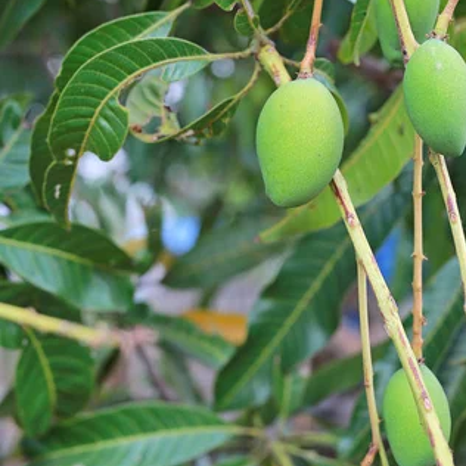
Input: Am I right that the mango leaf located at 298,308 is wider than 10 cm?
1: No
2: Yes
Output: 1
